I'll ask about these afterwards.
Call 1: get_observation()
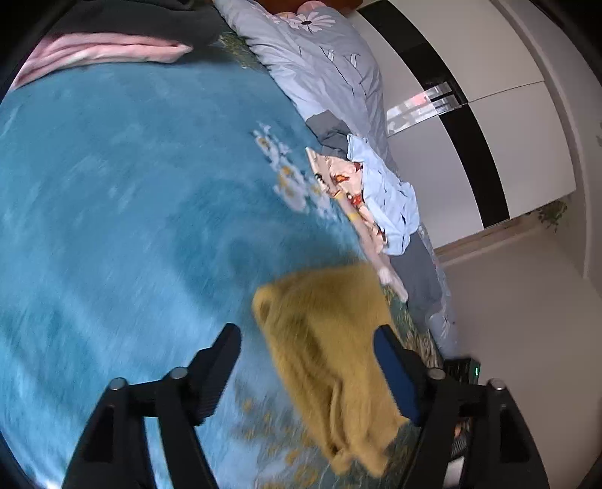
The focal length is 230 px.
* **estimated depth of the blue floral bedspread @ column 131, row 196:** 15.0 cm
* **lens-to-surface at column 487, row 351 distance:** 177.1 cm
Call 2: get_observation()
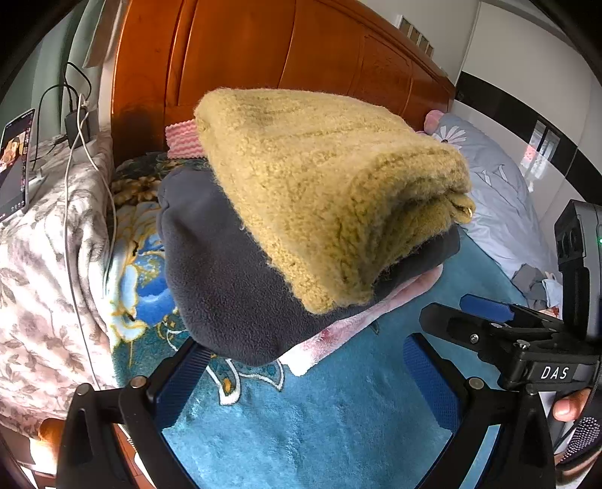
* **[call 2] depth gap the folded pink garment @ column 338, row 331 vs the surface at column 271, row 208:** 10.8 cm
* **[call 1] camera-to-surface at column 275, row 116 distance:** 40.9 cm
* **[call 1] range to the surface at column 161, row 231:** 16.7 cm
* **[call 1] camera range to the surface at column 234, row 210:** 24.5 cm
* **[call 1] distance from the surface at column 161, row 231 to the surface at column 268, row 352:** 15.0 cm
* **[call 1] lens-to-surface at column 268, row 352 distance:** 21.2 cm
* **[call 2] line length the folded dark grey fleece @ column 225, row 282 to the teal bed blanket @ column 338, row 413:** 14.5 cm
